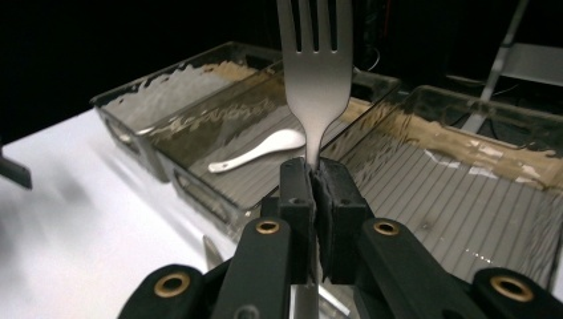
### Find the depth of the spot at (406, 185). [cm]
About 31.8 centimeters.

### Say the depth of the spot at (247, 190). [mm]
About 335 millimeters.

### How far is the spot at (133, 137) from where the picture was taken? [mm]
About 326 millimeters.

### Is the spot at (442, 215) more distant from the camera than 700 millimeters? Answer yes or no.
No.

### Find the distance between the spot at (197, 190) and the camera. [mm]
About 300 millimeters.

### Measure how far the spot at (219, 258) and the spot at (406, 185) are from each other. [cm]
About 21.2 centimeters.

